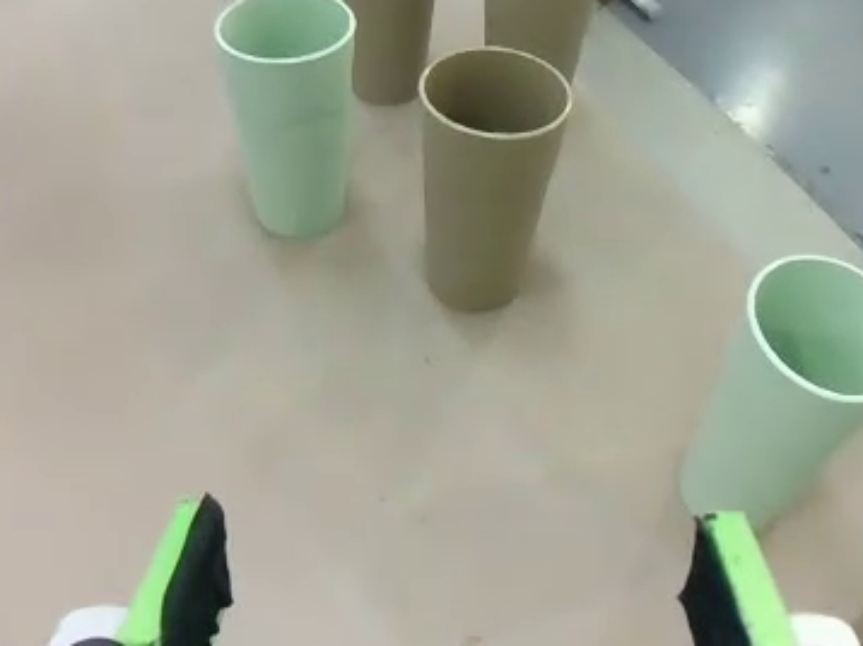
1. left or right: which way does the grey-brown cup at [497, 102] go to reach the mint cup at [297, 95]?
Left
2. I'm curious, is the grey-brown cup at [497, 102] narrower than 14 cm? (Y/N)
Y
